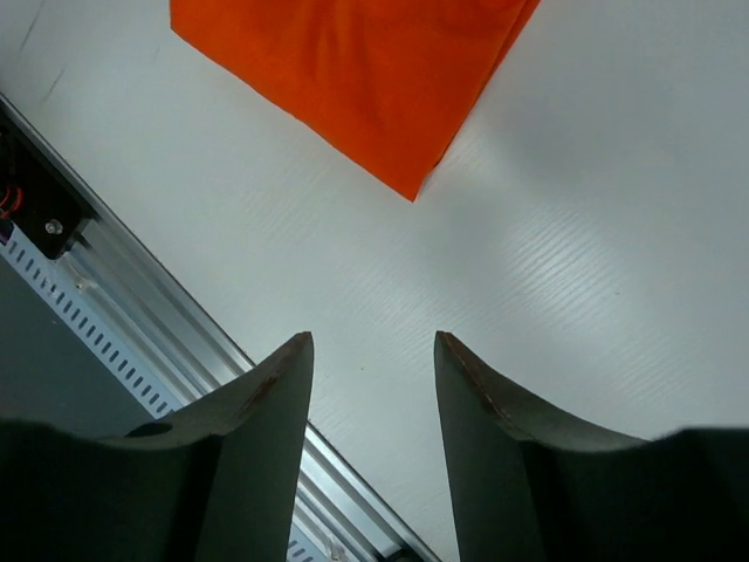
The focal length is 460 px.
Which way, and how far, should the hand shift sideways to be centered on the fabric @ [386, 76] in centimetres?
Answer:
That's 0.6 cm to the right.
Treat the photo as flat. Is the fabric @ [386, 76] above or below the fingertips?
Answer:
The fabric @ [386, 76] appears above the fingertips in the photo.
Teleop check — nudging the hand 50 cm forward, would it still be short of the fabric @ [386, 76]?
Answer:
No
